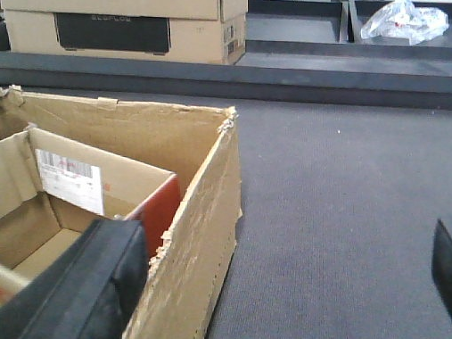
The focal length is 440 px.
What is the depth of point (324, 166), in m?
0.724
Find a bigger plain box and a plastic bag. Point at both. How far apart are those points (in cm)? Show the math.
Bigger plain box: at (190, 141), depth ≈ 50.1 cm
Plastic bag: at (398, 20), depth ≈ 153.8 cm
Gap in the image plane ≈ 63.7 cm
Depth gap = 153.8 − 50.1 = 103.7 cm
Distance = √(gap in the image plane² + depth gap²) = √(63.7² + 103.7²) = 121.7 cm
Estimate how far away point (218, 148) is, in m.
0.414
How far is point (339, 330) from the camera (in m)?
0.464
